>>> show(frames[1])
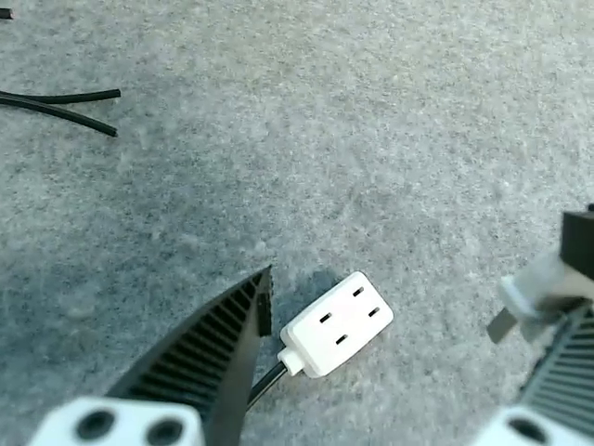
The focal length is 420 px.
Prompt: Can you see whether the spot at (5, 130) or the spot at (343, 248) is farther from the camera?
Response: The spot at (5, 130)

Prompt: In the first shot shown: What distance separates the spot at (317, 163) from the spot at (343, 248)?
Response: 8 centimeters

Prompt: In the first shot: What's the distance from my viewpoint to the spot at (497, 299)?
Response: 21 centimeters

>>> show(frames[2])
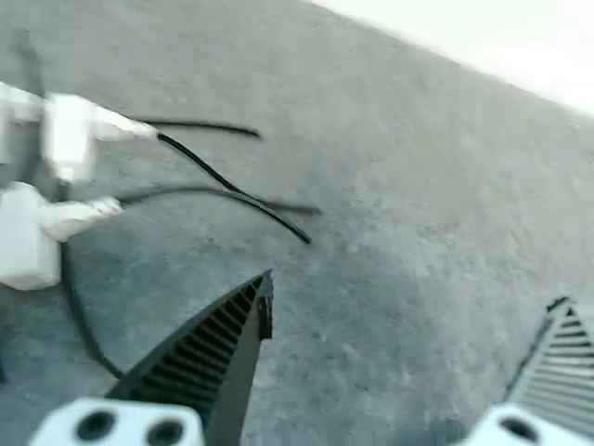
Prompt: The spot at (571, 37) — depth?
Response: 39 centimeters

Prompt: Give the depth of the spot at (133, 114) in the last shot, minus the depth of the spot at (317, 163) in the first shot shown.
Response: 14 centimeters

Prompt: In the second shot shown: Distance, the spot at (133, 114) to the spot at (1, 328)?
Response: 24 centimeters

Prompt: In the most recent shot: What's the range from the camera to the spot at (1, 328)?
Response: 36 centimeters

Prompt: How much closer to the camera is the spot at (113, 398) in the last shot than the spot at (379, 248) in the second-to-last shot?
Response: 17 centimeters

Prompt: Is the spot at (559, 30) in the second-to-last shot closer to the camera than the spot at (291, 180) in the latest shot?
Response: Yes

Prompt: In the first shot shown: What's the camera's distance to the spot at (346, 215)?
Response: 27 centimeters

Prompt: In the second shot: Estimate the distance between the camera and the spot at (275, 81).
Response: 48 centimeters

